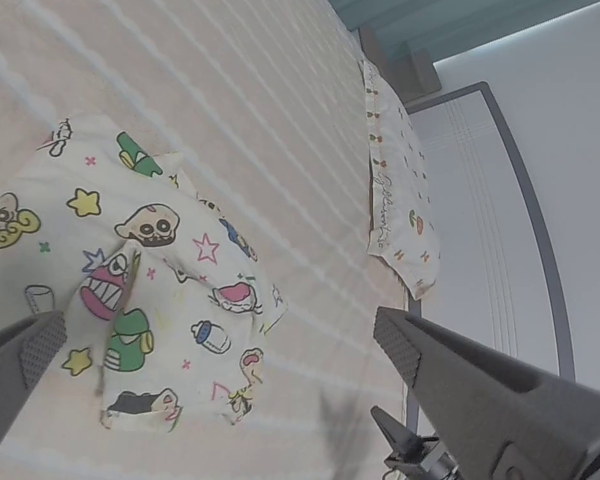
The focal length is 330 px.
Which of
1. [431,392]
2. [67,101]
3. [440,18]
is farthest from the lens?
[440,18]

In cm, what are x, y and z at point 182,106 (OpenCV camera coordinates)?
(-13.1, -14.9, 33.4)

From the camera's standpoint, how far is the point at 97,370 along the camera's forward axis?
0.719 feet

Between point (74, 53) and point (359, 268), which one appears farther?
point (359, 268)

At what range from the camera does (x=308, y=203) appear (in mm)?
570

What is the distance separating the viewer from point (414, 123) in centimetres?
142.8

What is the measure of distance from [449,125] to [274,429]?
4.401 feet

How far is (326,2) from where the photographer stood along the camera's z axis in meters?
1.02

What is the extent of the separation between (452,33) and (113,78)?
175.7cm

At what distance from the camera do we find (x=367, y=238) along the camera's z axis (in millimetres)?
803

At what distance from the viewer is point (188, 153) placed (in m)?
0.34

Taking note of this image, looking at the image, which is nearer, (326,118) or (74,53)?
(74,53)

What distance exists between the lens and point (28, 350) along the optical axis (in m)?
0.07

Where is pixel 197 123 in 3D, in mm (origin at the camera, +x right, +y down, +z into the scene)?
(-117, -135, 356)

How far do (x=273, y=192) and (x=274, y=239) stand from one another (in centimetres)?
6.9

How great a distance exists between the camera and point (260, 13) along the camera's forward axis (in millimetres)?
548

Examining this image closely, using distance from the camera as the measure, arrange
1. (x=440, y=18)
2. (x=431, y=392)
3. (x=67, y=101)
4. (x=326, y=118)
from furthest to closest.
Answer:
(x=440, y=18), (x=326, y=118), (x=67, y=101), (x=431, y=392)

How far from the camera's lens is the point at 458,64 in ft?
4.85

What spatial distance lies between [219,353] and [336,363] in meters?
0.36

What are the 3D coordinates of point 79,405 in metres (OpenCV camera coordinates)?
(-0.154, 0.135, 0.209)

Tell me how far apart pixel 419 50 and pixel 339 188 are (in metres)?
1.34

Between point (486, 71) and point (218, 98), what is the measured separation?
1511 mm

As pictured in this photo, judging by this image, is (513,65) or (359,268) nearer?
(359,268)
